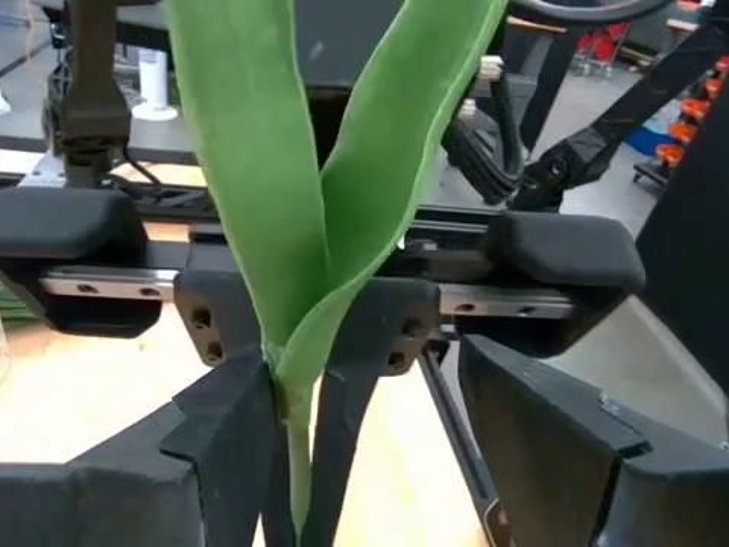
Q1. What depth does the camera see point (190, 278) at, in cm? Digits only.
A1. 12.5

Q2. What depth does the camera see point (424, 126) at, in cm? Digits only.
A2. 8.9

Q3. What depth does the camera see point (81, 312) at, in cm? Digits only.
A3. 16.1

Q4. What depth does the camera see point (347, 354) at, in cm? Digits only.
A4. 12.8

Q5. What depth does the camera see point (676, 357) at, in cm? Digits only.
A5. 217.4

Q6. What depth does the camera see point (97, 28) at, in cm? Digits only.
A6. 44.2

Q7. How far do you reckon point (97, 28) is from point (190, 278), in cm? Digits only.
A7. 44.4

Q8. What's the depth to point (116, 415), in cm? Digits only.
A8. 36.5

